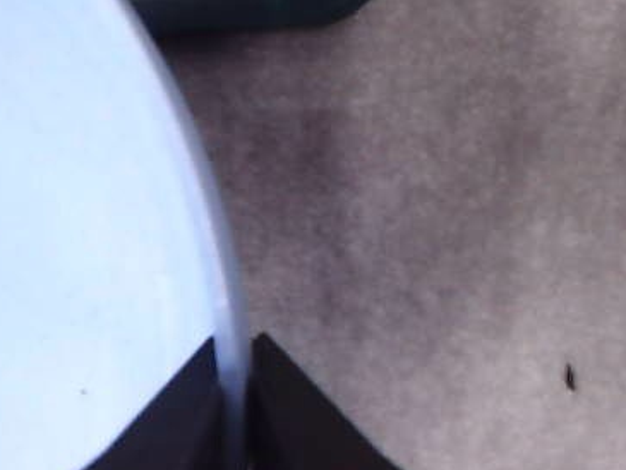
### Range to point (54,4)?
Estimated at 0.123 m.

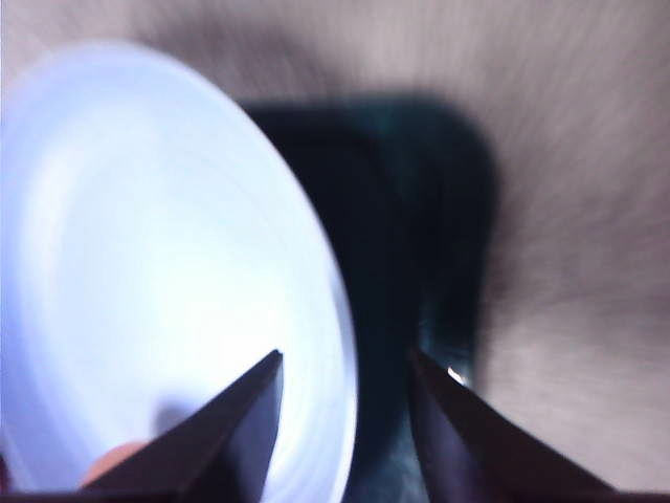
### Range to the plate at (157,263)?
Estimated at 0.188 m.

